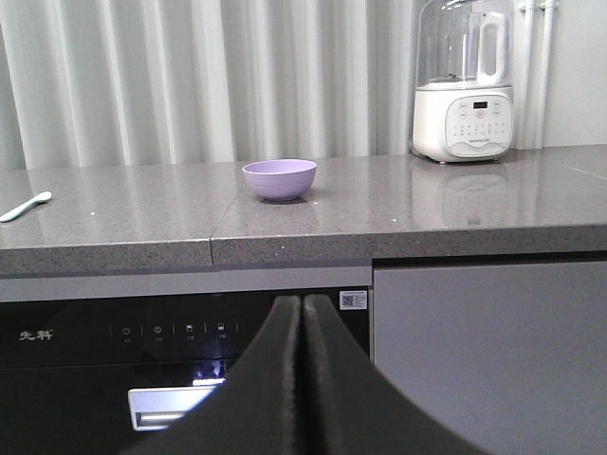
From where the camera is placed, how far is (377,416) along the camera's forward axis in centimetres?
6.8

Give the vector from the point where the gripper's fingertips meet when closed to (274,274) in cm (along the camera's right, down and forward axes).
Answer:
(-4.0, 5.7, 54.9)

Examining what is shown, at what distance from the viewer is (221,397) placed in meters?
0.073

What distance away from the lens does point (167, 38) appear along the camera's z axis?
117.7cm

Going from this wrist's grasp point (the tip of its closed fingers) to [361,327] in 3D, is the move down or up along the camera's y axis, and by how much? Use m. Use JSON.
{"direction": "down", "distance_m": 0.139}

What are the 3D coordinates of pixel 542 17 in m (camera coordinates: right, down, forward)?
(0.571, -0.468, 1.132)

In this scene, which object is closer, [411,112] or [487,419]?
[487,419]

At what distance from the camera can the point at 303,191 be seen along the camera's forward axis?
0.814m

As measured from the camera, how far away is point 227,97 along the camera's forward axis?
3.954ft

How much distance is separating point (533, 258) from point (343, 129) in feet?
2.285

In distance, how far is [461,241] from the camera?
640mm

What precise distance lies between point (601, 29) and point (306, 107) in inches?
29.00

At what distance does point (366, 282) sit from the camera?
672mm

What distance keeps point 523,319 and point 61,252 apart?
0.654 m

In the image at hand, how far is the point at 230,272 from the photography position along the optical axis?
26.24 inches

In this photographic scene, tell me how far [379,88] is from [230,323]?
78.6 centimetres

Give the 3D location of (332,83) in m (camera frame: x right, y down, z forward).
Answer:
(0.077, -0.334, 1.217)

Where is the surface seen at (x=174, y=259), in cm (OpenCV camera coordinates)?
(-17.5, 6.4, 64.8)

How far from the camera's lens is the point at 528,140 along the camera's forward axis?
1.209 metres

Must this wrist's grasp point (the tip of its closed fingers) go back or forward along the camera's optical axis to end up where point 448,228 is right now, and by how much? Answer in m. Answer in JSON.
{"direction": "forward", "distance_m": 0.521}

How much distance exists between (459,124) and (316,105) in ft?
1.215

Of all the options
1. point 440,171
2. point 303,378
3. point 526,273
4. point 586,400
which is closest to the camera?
point 303,378

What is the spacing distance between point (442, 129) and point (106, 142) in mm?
874

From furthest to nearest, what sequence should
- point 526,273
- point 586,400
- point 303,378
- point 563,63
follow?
1. point 563,63
2. point 586,400
3. point 526,273
4. point 303,378

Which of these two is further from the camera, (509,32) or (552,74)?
(552,74)

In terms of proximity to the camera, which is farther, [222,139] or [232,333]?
[222,139]

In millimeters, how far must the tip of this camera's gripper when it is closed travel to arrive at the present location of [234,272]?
557
